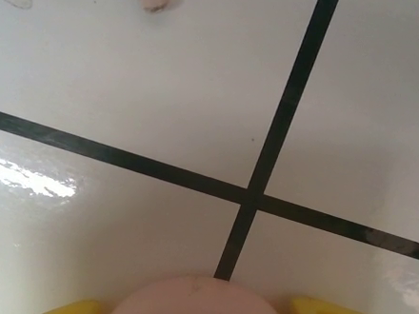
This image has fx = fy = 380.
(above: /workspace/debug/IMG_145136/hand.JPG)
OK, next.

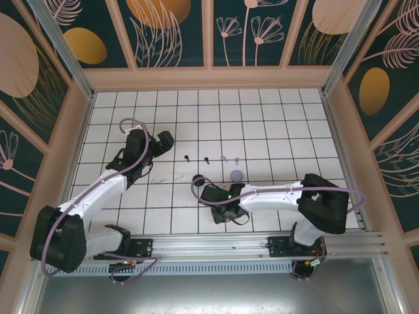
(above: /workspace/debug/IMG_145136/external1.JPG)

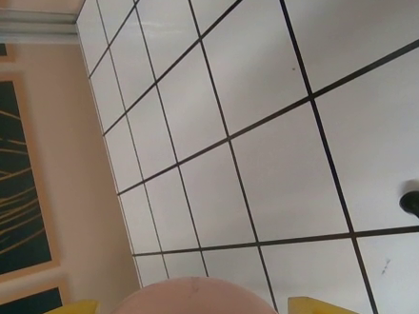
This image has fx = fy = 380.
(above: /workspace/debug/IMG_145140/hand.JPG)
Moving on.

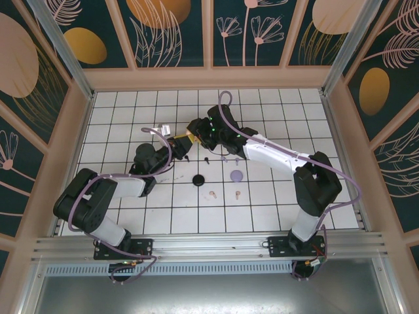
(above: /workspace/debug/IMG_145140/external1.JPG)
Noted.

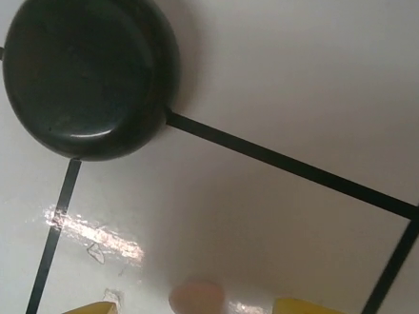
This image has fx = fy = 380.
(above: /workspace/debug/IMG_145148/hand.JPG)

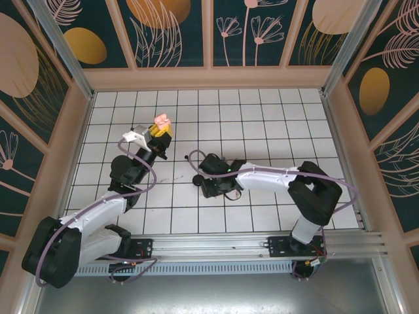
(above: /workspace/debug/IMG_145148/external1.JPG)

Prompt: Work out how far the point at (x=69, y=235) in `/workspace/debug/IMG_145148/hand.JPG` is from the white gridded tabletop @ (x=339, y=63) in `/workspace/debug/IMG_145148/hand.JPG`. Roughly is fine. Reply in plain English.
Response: The point at (x=69, y=235) in `/workspace/debug/IMG_145148/hand.JPG` and the white gridded tabletop @ (x=339, y=63) in `/workspace/debug/IMG_145148/hand.JPG` sit about 4 in from each other.

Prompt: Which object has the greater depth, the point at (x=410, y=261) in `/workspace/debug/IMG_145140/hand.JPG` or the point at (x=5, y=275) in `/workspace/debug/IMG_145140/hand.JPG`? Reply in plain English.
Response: Between the point at (x=5, y=275) in `/workspace/debug/IMG_145140/hand.JPG` and the point at (x=410, y=261) in `/workspace/debug/IMG_145140/hand.JPG`, the one that lies farther from the camera is the point at (x=5, y=275) in `/workspace/debug/IMG_145140/hand.JPG`.

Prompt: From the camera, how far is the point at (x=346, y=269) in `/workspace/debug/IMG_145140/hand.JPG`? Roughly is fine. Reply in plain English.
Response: The distance from the camera to the point at (x=346, y=269) in `/workspace/debug/IMG_145140/hand.JPG` is 11 in.

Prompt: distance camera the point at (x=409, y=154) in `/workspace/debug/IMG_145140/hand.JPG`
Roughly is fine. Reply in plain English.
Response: From the lens, the point at (x=409, y=154) in `/workspace/debug/IMG_145140/hand.JPG` is about 9 in away.

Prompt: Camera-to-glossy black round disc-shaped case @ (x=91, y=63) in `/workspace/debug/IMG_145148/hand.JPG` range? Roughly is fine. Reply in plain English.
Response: The distance between the lens and the glossy black round disc-shaped case @ (x=91, y=63) in `/workspace/debug/IMG_145148/hand.JPG` is 4 in.

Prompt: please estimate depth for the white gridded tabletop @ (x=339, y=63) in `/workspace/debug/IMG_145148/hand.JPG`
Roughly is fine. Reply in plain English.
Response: Along the camera's viewing axis, the white gridded tabletop @ (x=339, y=63) in `/workspace/debug/IMG_145148/hand.JPG` is 4 in out.

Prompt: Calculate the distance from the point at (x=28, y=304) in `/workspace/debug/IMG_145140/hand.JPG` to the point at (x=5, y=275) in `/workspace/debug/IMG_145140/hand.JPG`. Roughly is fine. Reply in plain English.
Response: The straight-line distance between the point at (x=28, y=304) in `/workspace/debug/IMG_145140/hand.JPG` and the point at (x=5, y=275) in `/workspace/debug/IMG_145140/hand.JPG` is 2 in.

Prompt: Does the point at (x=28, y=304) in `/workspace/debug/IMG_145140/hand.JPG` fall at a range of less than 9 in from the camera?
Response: No

